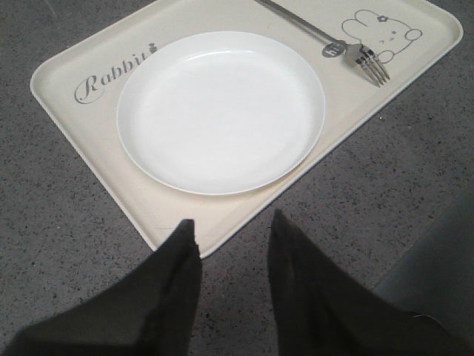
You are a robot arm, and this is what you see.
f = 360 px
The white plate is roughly seven inches across.
